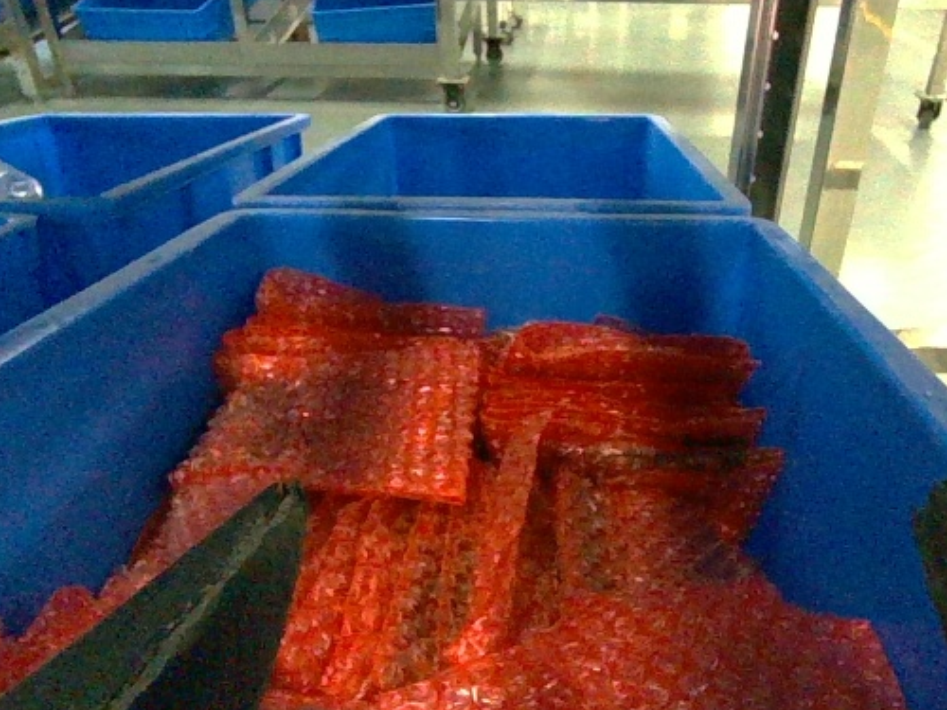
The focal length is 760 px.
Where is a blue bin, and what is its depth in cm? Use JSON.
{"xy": [593, 163], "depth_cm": 92.6}
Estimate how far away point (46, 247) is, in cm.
49.8
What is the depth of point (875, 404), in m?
0.274
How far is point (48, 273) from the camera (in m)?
0.498
